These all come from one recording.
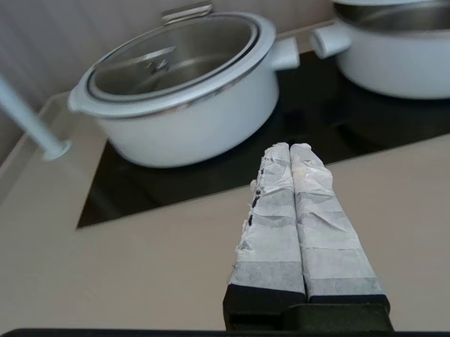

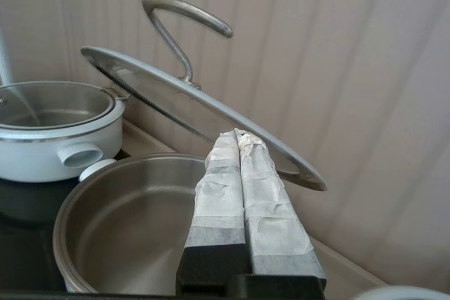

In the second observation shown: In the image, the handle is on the left.
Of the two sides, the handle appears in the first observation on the right.
